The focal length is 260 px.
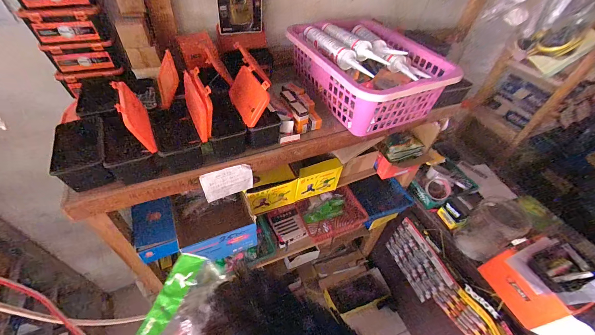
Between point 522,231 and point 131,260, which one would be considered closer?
point 131,260

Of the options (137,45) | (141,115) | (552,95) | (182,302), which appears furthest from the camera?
(552,95)

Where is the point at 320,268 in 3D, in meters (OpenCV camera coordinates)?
(0.128, 0.557, 1.439)

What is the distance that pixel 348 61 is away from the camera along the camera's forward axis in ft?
2.085

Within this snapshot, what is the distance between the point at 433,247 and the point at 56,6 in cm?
135.1

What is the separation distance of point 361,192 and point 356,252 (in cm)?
49.9

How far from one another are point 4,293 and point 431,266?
1.584 metres

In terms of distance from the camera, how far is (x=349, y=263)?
58.17 inches

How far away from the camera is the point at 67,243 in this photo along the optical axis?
45.99 inches

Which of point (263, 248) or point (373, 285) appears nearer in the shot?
point (263, 248)

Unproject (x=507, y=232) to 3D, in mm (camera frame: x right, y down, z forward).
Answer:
(705, 219, 878)

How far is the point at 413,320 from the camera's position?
1.416 metres

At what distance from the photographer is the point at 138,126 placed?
0.442m

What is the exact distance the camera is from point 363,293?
147.6 centimetres

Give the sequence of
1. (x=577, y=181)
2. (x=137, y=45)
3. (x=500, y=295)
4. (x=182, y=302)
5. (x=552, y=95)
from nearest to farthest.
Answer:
(x=182, y=302), (x=137, y=45), (x=500, y=295), (x=552, y=95), (x=577, y=181)

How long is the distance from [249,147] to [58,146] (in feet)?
1.082

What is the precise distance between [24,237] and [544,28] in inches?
77.97

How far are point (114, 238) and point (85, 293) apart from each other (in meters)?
1.034

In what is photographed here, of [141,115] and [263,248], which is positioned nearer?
[141,115]

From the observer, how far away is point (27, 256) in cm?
98.9

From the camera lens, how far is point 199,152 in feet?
1.770

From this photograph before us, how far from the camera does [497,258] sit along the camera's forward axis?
82.3 centimetres

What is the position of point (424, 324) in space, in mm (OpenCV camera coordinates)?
(667, 824, 1372)
